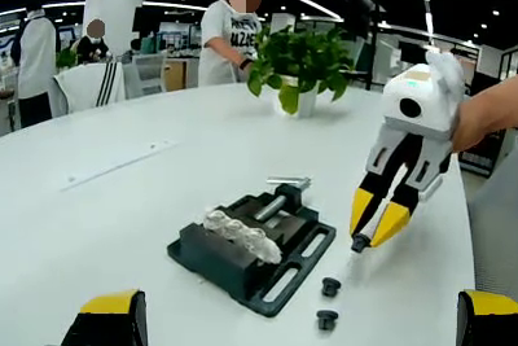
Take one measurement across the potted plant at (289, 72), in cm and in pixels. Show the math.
Real span ≈ 27.7 cm
Endpoints: (251, 72), (341, 72)
Span in the image = 341 − 251 = 90 px
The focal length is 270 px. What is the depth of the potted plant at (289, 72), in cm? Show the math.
Depth = focal length × real span ÷ span in the image = 270 × 27.7 ÷ 90 = 83.1 cm
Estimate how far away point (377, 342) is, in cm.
19.6
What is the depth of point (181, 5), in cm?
510.0
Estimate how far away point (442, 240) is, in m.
0.338
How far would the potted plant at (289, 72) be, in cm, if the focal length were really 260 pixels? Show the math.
Depth = focal length × real span ÷ span in the image = 260 × 27.7 ÷ 90 = 80.0 cm
